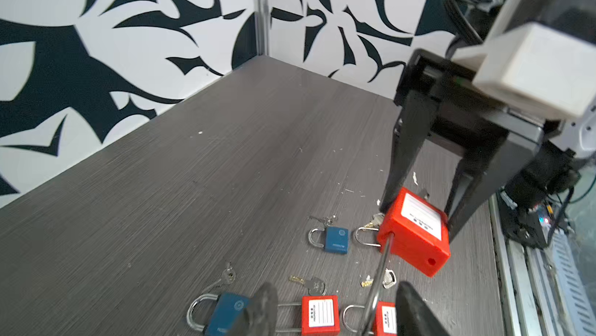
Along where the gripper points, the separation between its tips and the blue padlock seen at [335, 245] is 21 cm.
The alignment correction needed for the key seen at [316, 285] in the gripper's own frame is 2 cm left and 21 cm down.
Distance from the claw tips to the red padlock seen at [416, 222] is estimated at 8 cm.
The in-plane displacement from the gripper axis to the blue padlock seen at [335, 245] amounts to 1 cm right and 19 cm down.
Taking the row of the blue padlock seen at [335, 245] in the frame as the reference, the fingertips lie below it.
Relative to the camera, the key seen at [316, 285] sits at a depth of 34 cm.
